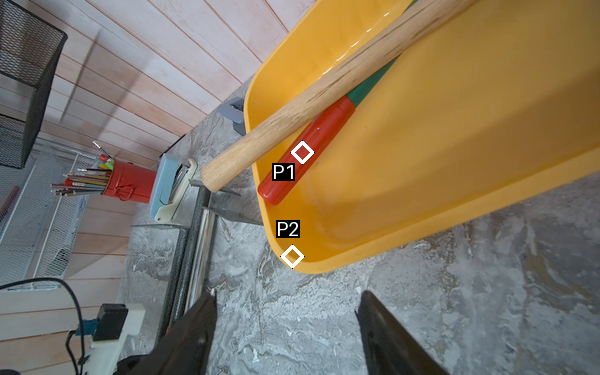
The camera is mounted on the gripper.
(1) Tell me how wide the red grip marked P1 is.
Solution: around 25 millimetres
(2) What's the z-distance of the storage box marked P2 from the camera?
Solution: around 170 millimetres
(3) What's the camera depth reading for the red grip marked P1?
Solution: around 187 millimetres
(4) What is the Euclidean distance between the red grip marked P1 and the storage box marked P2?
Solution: around 83 millimetres
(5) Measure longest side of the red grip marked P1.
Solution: around 111 millimetres
